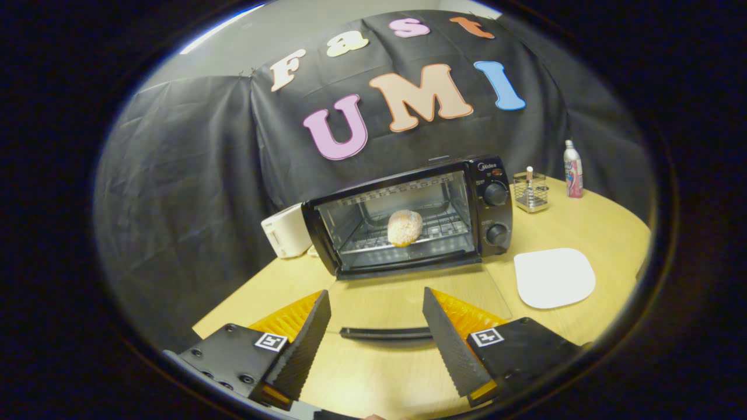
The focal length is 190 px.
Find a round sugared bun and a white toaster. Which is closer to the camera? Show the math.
Round sugared bun: pixel (404, 227), depth: about 29.4 cm
White toaster: pixel (286, 231), depth: about 55.5 cm
Comparison: 29.4 < 55.5
Closer: round sugared bun
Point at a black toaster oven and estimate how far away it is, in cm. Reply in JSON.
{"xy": [493, 204], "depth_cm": 23.9}
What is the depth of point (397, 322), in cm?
22.9
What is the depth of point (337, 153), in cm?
79.2
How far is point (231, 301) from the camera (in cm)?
35.5
